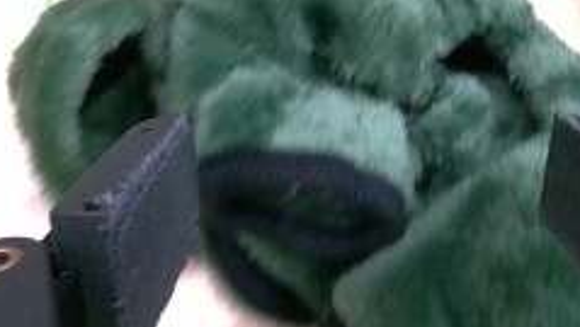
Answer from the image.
(1) Tell me the distance between the camera and the spot at (40, 105).
Solution: ~13.4 cm
(2) closer to camera: the spot at (132, 83) or the spot at (71, 54)?
Solution: the spot at (71, 54)
(3) Quick one: depth of the spot at (304, 119)?
Solution: ~13.6 cm
(4) Depth to the spot at (372, 209), please.
Solution: ~12.7 cm
(5) Need depth of the spot at (387, 49) from the camera.
Solution: ~14.2 cm
(6) Give the 3D distance separating the spot at (304, 119) and the spot at (132, 83).
Solution: ~5.8 cm
(7) How far would I have to move to get from the spot at (372, 209) to the spot at (387, 49) in a straight line?
Solution: ~4.5 cm
